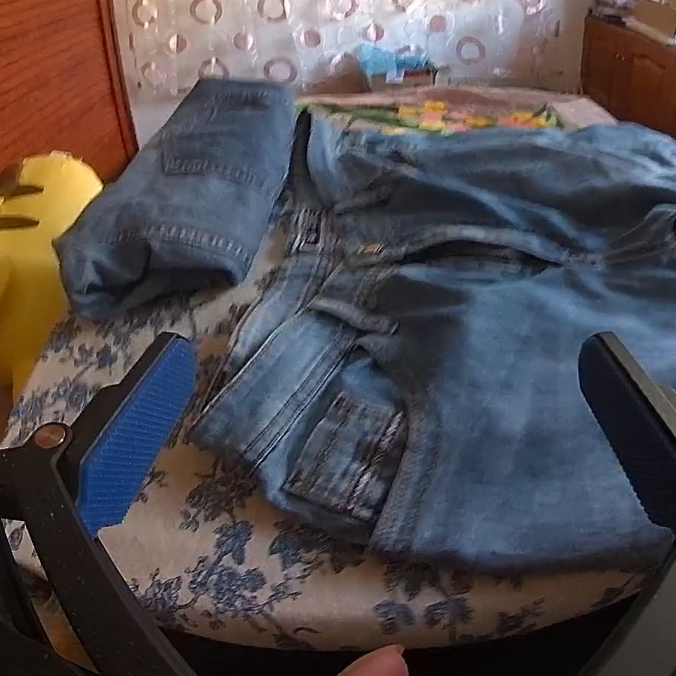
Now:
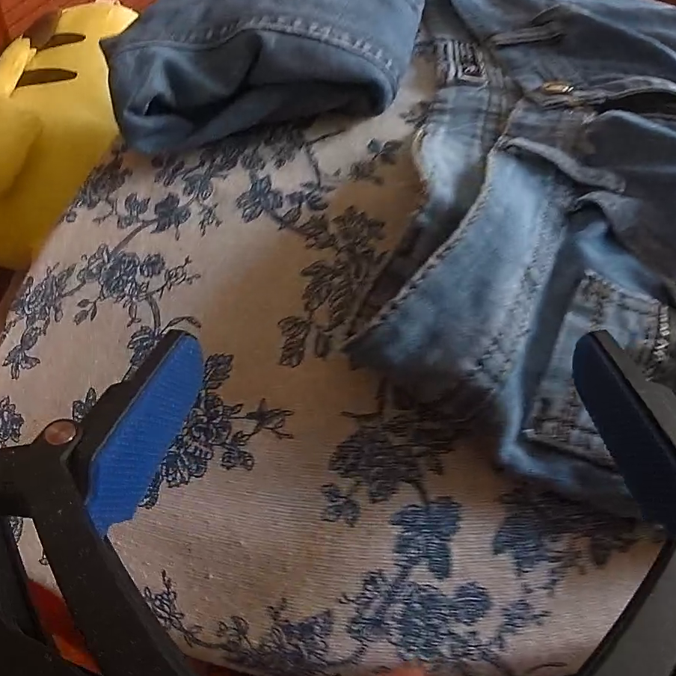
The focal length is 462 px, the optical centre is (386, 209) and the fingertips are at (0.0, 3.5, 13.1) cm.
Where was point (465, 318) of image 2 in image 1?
[245, 421]
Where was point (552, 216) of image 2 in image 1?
[332, 356]
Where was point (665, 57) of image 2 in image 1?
[474, 202]
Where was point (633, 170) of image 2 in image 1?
[403, 315]
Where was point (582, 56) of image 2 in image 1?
[404, 212]
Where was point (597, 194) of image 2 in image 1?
[368, 337]
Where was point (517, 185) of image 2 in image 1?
[307, 337]
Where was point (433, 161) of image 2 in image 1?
[249, 326]
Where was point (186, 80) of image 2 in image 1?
[108, 271]
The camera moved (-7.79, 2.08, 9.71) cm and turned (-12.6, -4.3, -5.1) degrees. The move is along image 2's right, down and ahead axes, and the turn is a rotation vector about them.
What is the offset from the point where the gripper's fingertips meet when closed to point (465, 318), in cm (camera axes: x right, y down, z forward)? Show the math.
Match in image 1: (245, 421)
Lens distortion: too large to triangulate
Depth ≈ 11.8 cm
Right of the camera = (x - centre x) * depth / focal length = (465 - 386) * 11.8 / 462 = 2.0 cm
Down from the camera = (y - centre y) * depth / focal length = (318 - 209) * 11.8 / 462 = 2.8 cm
From the fingertips = (right, down, depth) - fingertips = (2.0, 2.8, 11.8) - (0.0, 3.5, 13.1) = (2.0, -0.7, -1.3) cm
Would closing now pinch that exact spot? maybe
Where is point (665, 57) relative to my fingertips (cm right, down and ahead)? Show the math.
Match in image 1: (474, 202)
Lens distortion: too large to triangulate
Depth ≈ 23.5 cm
Right of the camera ≈ 17.1 cm
Down from the camera ≈ -9.3 cm
From the fingertips = (right, down, depth) - fingertips = (17.1, -9.3, 23.5) - (0.0, 3.5, 13.1) = (17.1, -12.8, 10.4) cm
Would closing now pinch that exact spot? no
